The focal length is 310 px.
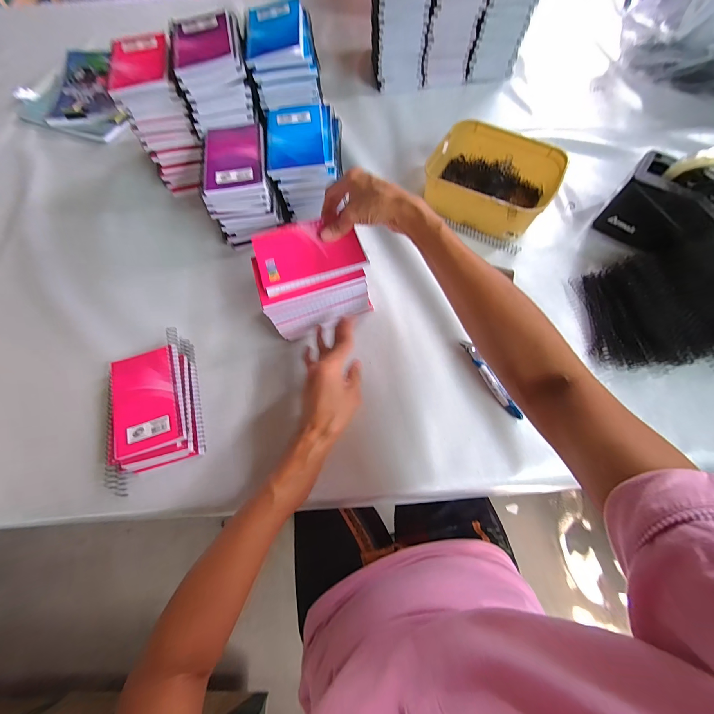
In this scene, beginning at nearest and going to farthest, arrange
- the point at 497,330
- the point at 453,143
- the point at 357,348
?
the point at 497,330
the point at 357,348
the point at 453,143

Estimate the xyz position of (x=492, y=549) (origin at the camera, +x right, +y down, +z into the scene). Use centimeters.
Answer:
(20.0, 28.4, 45.9)

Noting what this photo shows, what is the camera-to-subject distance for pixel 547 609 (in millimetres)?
969

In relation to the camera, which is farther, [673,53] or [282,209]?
[673,53]

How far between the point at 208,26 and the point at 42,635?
180.1cm

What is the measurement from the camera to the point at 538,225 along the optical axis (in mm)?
522

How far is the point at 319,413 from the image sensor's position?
32.4 centimetres

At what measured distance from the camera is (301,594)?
1.605ft

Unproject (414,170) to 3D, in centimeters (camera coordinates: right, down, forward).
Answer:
(10.8, -35.0, 58.3)

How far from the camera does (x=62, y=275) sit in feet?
1.650

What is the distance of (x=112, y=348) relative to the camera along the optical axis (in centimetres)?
46.9

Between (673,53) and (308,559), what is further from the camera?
(673,53)

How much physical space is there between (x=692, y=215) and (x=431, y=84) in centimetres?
56.6

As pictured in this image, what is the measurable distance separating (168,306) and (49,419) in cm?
21.4

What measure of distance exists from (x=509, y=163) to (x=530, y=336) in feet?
1.450

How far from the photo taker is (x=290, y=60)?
1.467ft

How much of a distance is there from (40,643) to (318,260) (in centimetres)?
166.1

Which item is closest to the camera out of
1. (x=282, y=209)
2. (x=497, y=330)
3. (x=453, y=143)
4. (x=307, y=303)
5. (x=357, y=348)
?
(x=497, y=330)

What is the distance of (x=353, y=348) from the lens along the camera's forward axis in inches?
17.47

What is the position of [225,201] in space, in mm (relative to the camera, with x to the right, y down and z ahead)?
(-189, -224, 446)

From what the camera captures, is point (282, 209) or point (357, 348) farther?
point (282, 209)

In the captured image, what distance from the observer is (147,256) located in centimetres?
52.0

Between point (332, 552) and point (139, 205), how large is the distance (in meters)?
0.697
